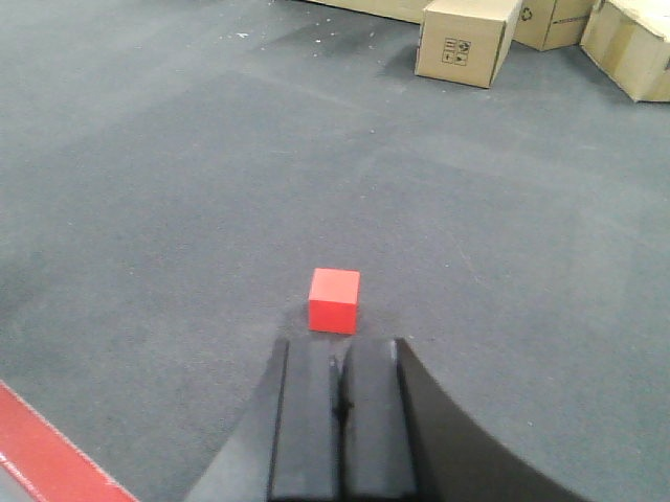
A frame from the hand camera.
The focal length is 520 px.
**will need to grip the magnetic block near x=333, y=293, how wide is it
[A] 3.6 centimetres
[B] 1.7 centimetres
[C] 0.4 centimetres
[D] 0.8 centimetres**
A

**Compute the depth of the magnetic block near x=333, y=293 in camera coordinates.
[A] 37.9 centimetres
[B] 20.2 centimetres**
A

